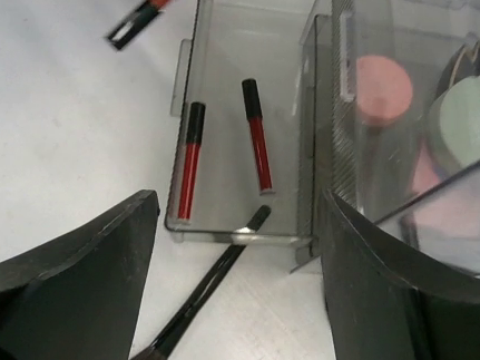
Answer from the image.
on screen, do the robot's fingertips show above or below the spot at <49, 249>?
above
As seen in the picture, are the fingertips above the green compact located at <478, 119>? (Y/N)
N
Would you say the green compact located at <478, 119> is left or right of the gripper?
right
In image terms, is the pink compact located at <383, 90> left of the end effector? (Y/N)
N
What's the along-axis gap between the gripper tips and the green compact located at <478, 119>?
121 millimeters
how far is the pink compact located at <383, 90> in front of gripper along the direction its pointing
158 millimeters
